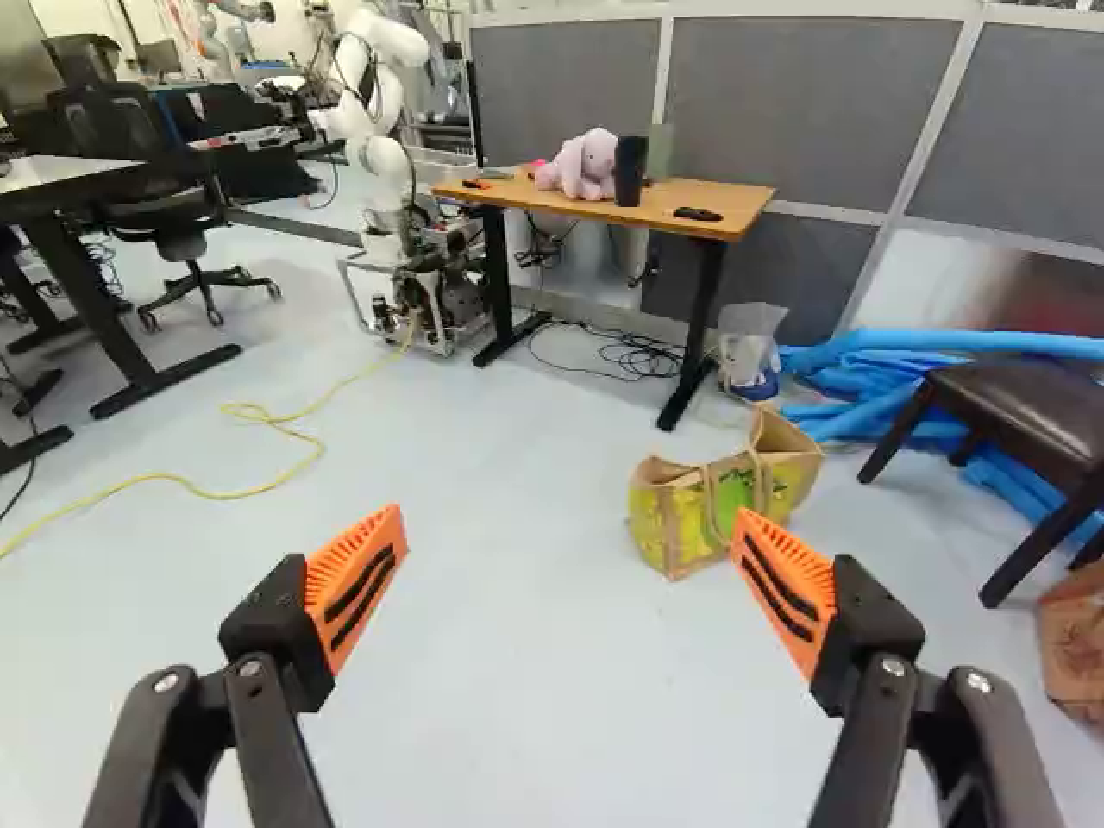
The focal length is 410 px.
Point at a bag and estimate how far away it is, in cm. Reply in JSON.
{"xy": [683, 508], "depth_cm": 103.7}
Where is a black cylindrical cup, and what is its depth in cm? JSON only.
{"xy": [630, 156], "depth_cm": 111.7}
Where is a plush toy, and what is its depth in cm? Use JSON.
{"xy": [580, 171], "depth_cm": 122.3}
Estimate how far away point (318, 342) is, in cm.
203.5
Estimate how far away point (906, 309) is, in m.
1.484
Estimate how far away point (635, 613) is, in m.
1.028
